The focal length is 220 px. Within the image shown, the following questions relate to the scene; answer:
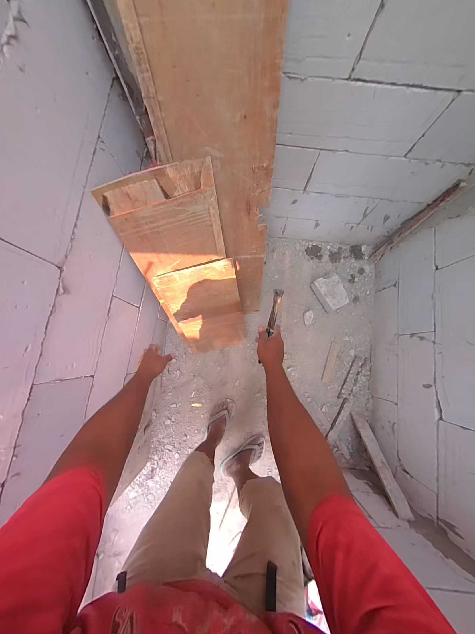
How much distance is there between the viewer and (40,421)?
473 millimetres

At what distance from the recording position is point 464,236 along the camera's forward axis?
0.834 m

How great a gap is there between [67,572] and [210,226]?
0.775 metres

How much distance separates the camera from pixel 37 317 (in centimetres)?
43.5

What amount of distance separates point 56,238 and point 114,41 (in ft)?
1.461

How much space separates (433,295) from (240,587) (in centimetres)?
116.0

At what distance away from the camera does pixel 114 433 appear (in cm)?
34.1

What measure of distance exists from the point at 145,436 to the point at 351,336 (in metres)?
1.250

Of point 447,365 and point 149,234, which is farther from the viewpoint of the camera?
point 447,365

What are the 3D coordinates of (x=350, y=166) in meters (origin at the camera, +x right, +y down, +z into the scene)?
(0.440, -0.586, 0.845)

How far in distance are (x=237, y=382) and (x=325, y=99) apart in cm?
121.2

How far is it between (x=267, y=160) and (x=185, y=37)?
300 millimetres

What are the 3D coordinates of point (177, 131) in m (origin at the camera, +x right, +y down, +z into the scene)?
(-0.154, -0.474, 0.554)

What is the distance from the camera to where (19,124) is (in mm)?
366

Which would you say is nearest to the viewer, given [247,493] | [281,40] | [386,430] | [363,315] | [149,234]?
[281,40]

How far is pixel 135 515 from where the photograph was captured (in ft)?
3.635

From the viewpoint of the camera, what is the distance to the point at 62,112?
439mm

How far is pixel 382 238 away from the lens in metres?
1.246

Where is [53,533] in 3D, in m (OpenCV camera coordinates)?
(-0.174, 0.204, 0.205)

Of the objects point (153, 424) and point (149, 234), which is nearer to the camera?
point (149, 234)

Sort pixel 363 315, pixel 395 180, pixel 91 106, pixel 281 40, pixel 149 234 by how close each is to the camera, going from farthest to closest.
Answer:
pixel 363 315
pixel 395 180
pixel 149 234
pixel 91 106
pixel 281 40

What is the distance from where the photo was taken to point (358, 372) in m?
1.241

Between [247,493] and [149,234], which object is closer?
[149,234]
